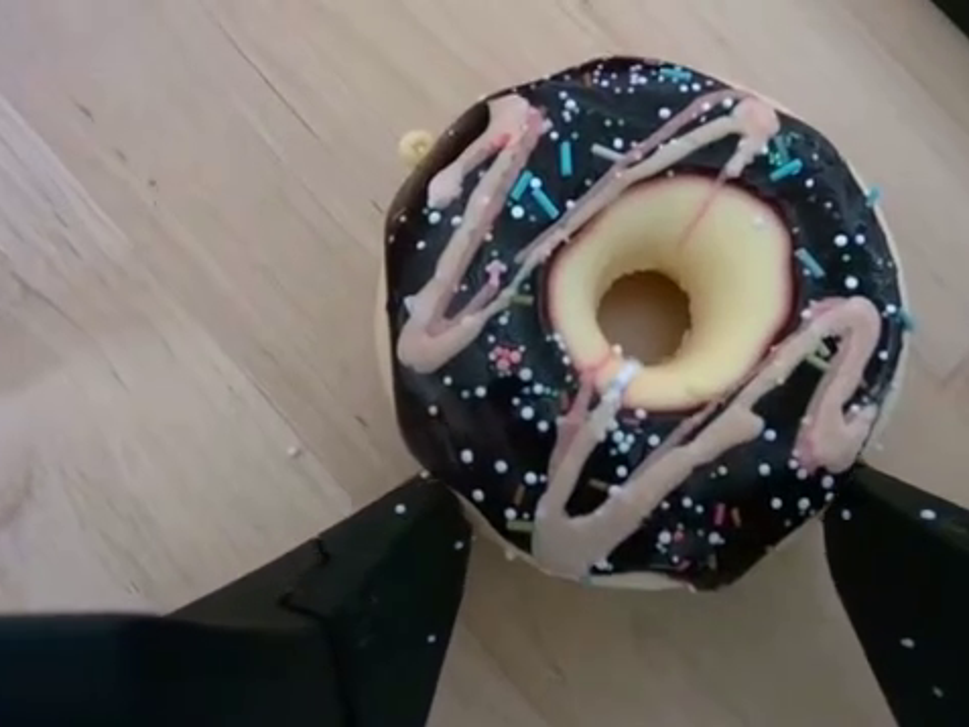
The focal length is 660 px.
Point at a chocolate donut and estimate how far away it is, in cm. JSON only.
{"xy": [644, 470], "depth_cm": 7.4}
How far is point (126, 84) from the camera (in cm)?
11.0
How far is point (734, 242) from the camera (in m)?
0.080
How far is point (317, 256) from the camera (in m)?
0.109
